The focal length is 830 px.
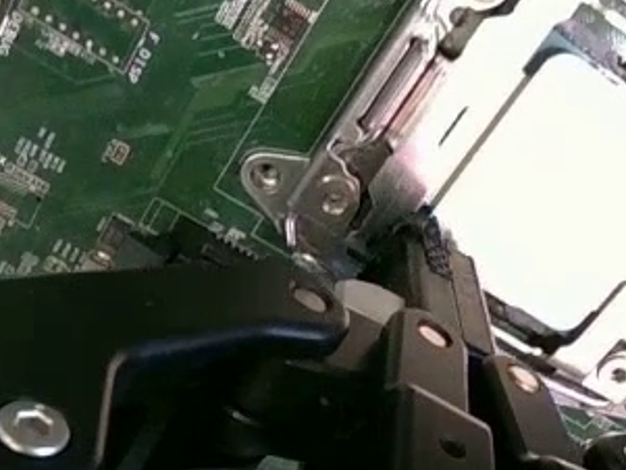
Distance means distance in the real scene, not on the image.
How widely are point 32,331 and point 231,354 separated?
2.6cm

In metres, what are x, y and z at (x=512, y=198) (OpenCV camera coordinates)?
(0.037, -0.007, 0.150)

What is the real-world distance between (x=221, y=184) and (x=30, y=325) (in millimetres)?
78

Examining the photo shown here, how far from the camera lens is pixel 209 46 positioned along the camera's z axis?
5.96 inches

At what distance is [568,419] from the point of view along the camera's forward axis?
0.179 meters

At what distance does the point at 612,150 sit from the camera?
146 millimetres

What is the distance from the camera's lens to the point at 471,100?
14.5cm

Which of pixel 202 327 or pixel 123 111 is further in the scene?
pixel 123 111

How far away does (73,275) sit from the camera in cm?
9.8

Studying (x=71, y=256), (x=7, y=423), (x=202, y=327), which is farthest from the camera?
(x=71, y=256)

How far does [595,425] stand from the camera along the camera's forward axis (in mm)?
179

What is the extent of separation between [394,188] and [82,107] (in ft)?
0.194

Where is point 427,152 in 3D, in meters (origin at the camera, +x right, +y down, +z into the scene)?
(0.021, -0.014, 0.149)

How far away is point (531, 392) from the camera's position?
122mm

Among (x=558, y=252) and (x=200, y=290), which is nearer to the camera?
(x=200, y=290)

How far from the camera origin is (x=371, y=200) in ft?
0.505

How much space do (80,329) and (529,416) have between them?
6.3cm

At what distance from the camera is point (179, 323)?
98 mm

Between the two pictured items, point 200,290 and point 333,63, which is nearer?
point 200,290

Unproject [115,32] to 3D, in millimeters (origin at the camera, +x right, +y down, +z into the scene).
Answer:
(-34, -35, 152)

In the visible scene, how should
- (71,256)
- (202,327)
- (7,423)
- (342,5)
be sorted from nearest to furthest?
(7,423) < (202,327) < (342,5) < (71,256)

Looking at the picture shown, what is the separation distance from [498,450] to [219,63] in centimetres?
8.5

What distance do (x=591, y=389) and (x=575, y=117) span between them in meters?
0.060
